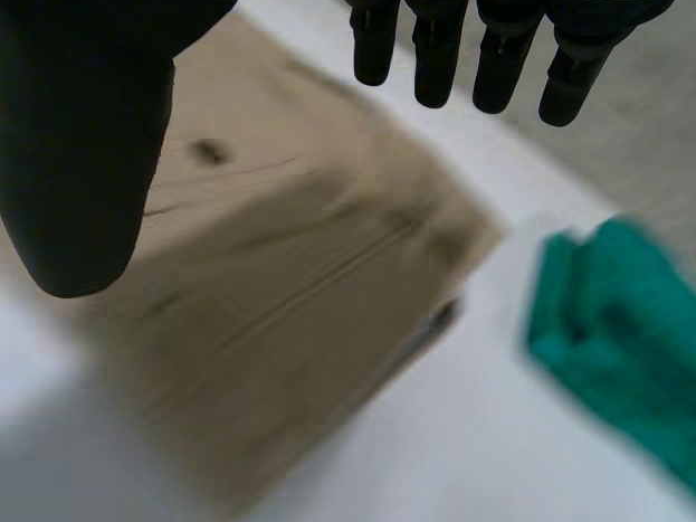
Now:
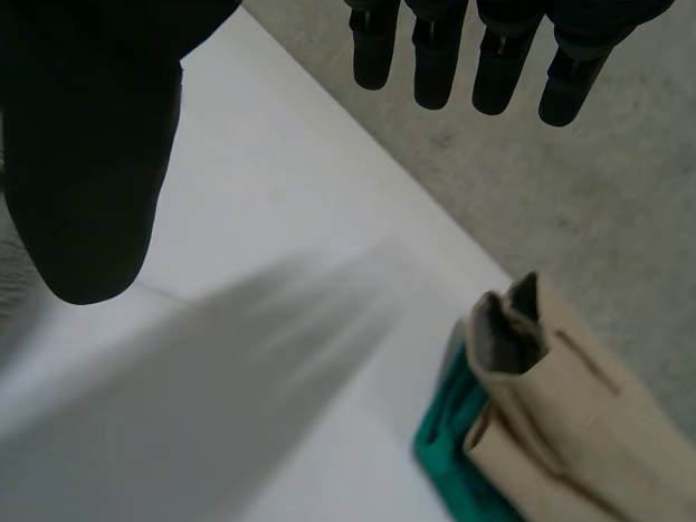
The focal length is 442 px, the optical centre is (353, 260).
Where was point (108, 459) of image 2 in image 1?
[266, 383]
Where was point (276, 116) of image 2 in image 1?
[311, 43]
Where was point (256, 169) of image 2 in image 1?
[309, 99]
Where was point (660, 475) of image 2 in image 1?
out of view
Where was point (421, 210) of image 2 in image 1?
[472, 119]
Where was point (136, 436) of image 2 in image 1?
[282, 361]
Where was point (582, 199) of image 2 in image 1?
[647, 75]
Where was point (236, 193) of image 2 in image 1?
[298, 126]
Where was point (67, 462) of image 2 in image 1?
[233, 388]
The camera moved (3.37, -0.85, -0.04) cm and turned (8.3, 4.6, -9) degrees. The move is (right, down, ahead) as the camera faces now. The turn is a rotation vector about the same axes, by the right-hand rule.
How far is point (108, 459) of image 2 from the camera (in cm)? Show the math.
In image 1: (266, 383)
Lens distortion: small
With the camera's turn undone = (266, 383) rotated by (-8.3, -4.6, 9) degrees = (198, 439)
Shift in x = 198 - 108 = 90 px
Pixels from centre = 198 - 353 = -155 px
Depth = (focal length × move right - pixels from centre × move ahead) / shift = (442 × 3.37 - (-155) × (-0.04)) / 90 = (1489.54 - 6.2) / 90 = 1483.34 / 90 = 16.5 cm
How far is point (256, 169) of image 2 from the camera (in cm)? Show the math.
In image 1: (309, 99)
Lens distortion: small
With the camera's turn undone = (309, 99) rotated by (-8.3, -4.6, 9) degrees = (296, 160)
Shift in x = 296 - 256 = 40 px
Pixels from centre = 296 - 353 = -57 px
Depth = (focal length × move right - pixels from centre × move ahead) / shift = (442 × 3.37 - (-57) × (-0.04)) / 40 = (1489.54 - 2.28) / 40 = 1487.26 / 40 = 37.2 cm
